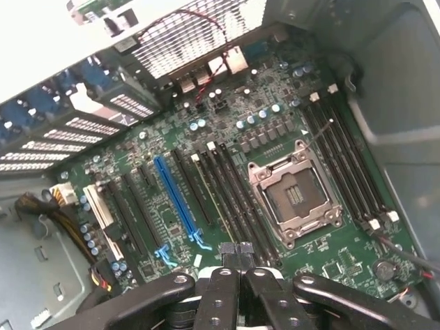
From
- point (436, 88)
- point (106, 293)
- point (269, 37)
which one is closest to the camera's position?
point (436, 88)

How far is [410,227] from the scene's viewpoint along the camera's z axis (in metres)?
0.29

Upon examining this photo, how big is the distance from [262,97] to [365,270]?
0.726ft

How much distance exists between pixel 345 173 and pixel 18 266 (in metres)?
0.32

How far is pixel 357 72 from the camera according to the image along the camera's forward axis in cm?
25.7

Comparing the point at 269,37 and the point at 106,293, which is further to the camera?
the point at 269,37

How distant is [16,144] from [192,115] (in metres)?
0.16

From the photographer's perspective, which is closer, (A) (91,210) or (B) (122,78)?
(B) (122,78)

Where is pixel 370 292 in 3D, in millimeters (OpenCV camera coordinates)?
(166, 140, 297)

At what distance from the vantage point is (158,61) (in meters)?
0.24

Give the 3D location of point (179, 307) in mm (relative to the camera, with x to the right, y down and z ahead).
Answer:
(-14, 49, 93)

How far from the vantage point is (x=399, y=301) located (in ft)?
1.00

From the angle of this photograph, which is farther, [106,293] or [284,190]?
[284,190]

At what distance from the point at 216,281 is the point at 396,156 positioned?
235mm

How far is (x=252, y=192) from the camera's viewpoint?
0.30 metres

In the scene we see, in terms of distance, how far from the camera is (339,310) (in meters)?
0.09

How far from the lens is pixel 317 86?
29.2 cm

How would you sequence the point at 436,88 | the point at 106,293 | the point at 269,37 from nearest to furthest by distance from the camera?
the point at 436,88 → the point at 106,293 → the point at 269,37

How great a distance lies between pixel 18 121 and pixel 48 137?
3.2cm

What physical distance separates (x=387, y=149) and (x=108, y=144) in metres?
0.29

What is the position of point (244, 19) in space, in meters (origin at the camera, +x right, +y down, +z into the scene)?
(0.021, -0.125, 0.236)

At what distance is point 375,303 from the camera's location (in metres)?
0.09

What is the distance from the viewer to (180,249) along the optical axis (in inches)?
12.05
